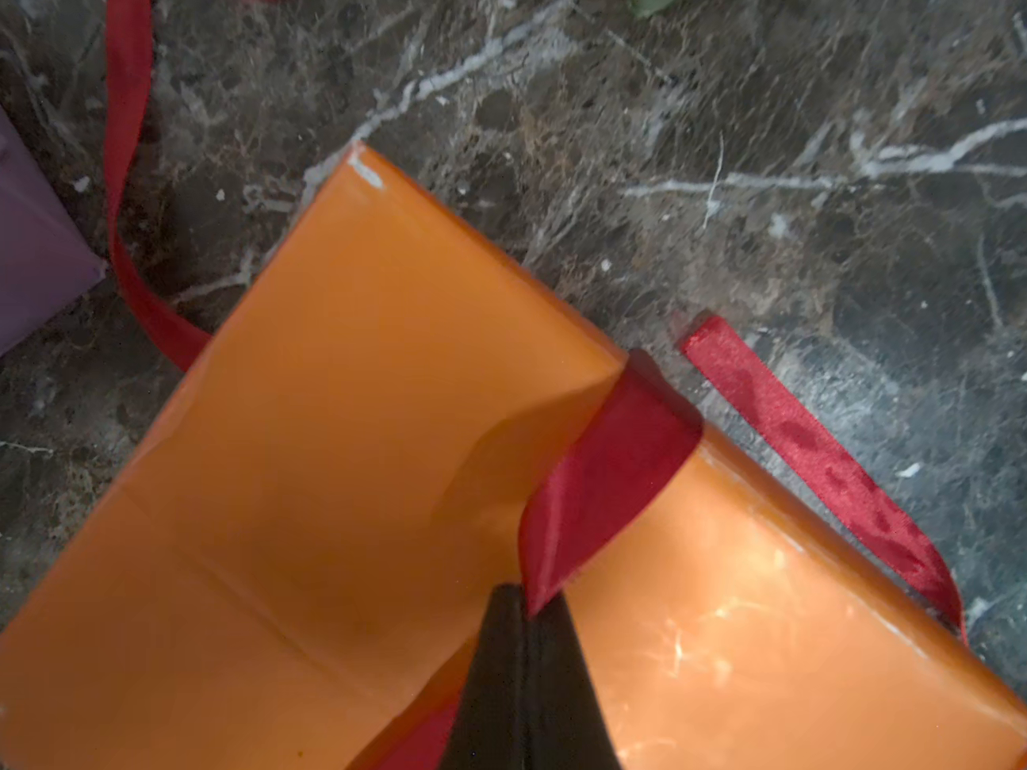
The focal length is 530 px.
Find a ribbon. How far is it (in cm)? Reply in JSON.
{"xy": [718, 352], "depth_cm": 20.9}
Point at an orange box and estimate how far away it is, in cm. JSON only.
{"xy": [243, 630], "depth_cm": 10.5}
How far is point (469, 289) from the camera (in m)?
0.100
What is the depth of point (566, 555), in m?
0.093
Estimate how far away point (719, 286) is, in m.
0.209
